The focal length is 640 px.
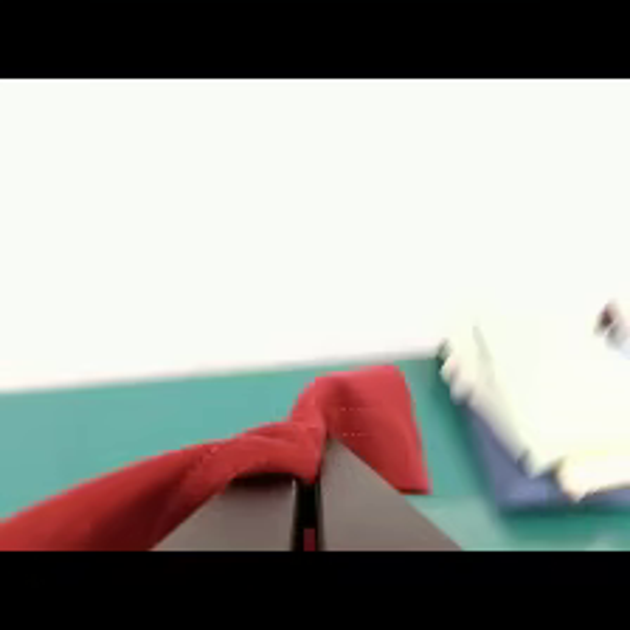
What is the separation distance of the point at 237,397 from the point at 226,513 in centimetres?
92.6

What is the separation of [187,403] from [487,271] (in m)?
0.518

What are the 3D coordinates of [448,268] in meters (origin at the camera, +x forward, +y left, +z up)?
(0.990, -0.269, 0.125)

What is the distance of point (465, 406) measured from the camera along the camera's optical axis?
983 millimetres

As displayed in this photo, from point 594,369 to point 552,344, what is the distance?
71 mm

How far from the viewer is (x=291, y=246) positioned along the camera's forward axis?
0.935 meters

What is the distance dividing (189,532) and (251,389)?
0.946m

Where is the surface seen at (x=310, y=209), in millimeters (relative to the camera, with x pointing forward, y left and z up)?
(902, -52, 197)

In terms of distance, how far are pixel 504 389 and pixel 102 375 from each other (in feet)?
2.022

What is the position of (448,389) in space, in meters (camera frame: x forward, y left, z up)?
(1.030, -0.280, -0.063)

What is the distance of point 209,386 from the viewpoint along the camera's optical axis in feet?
3.506

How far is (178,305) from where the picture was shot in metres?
0.978

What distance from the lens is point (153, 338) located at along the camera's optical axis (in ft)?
3.320

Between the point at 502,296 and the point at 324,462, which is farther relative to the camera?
the point at 502,296

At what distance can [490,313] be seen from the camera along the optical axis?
101.5 cm

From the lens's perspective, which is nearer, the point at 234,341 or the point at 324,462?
the point at 324,462

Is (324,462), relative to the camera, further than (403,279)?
No

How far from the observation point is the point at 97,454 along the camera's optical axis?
0.952 metres

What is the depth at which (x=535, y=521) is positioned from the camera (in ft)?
2.695

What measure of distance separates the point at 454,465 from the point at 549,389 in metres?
0.165

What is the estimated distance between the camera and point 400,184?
2.922 feet
